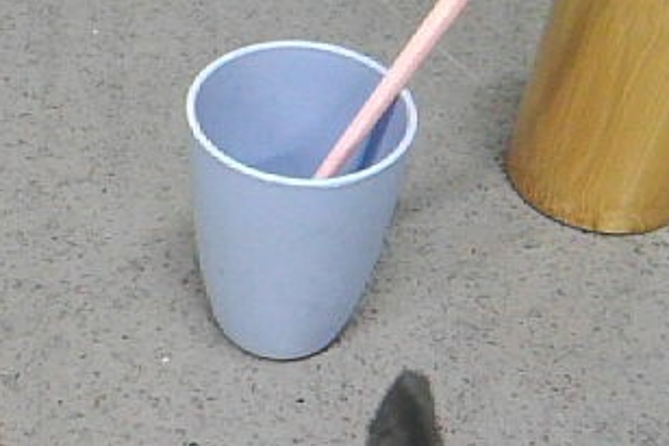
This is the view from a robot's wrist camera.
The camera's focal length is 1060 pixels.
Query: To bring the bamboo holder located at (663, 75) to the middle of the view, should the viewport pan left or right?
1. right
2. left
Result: 1.
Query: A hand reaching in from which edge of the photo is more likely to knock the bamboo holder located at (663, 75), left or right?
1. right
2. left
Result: 1.
